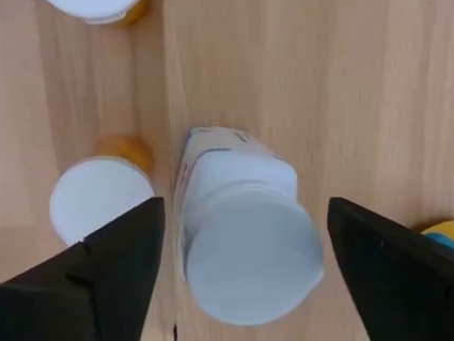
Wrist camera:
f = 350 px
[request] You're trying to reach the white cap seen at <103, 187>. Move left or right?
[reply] Left.
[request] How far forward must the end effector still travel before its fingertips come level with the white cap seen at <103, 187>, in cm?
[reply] About 3.5 centimeters.
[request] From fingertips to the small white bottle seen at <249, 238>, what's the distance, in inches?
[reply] About 0.7 inches.
